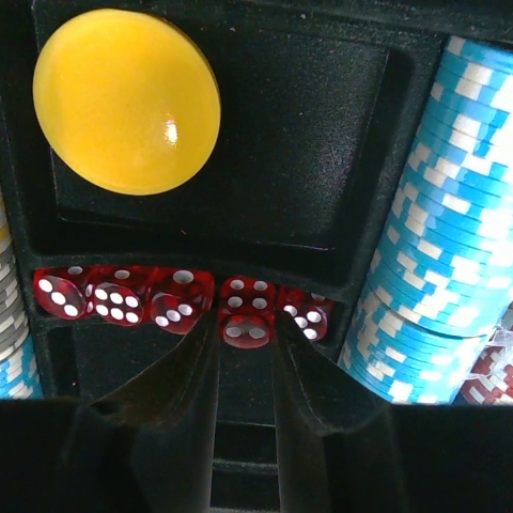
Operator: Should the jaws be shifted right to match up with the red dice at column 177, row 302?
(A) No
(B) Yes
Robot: (A)
